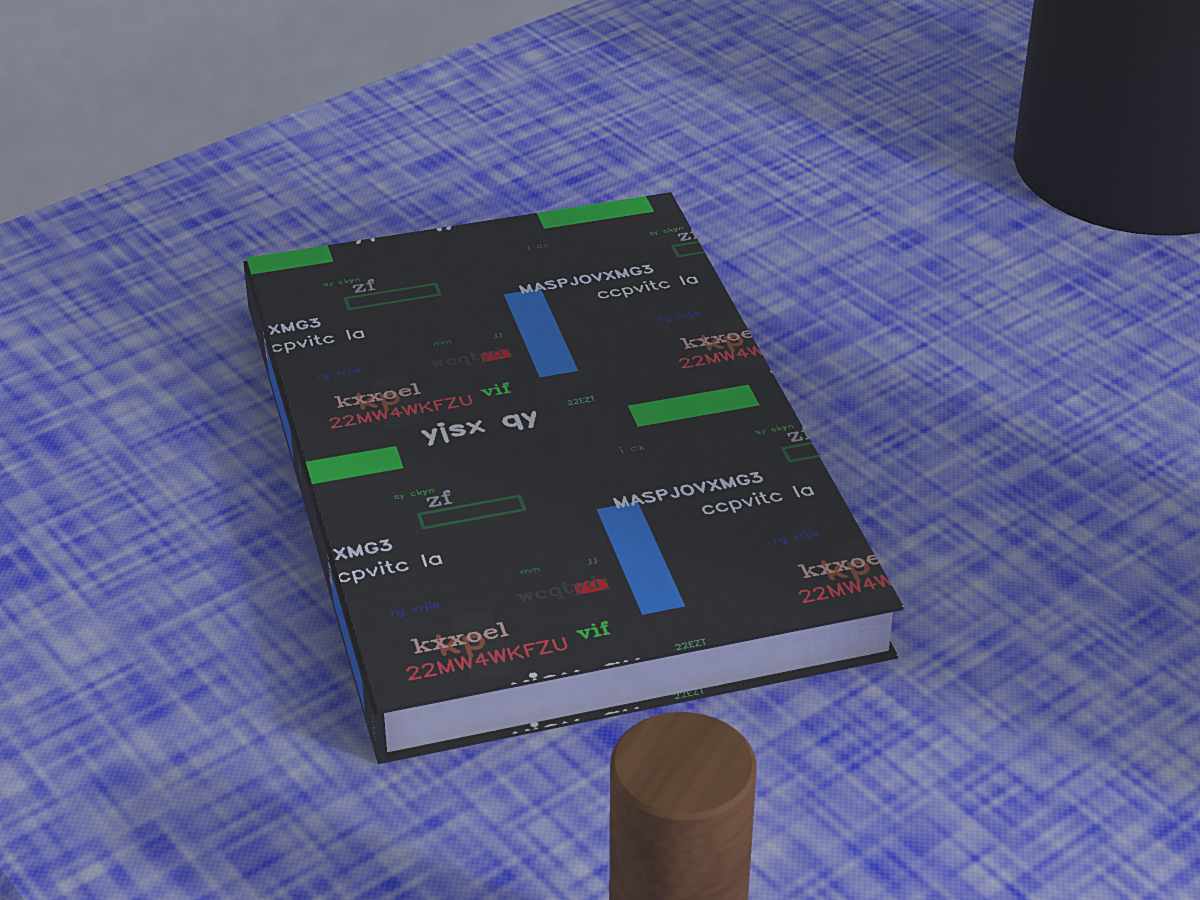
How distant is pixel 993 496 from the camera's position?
22.03 inches

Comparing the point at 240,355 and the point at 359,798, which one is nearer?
the point at 359,798

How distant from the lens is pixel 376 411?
0.559 metres

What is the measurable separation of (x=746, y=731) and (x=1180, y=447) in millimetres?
149

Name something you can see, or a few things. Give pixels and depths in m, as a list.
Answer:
- book [554,476]: 0.540 m

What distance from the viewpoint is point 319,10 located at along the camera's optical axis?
208.9cm

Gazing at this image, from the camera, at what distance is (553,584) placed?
51.2cm

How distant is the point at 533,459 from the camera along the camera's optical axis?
54.5cm

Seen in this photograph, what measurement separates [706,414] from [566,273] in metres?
0.069

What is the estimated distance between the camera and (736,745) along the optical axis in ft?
1.315

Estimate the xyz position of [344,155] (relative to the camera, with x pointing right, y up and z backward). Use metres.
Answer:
(-0.075, 0.087, -0.679)

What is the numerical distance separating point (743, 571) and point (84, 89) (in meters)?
1.577

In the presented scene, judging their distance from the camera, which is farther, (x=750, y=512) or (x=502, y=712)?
(x=750, y=512)

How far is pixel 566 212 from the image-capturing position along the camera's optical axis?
2.056ft

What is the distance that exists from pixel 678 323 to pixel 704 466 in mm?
57

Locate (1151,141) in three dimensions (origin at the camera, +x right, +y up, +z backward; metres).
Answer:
(0.150, 0.084, -0.629)

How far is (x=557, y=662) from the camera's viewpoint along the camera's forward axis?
1.616 feet

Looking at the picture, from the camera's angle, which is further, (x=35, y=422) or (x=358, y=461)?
(x=35, y=422)
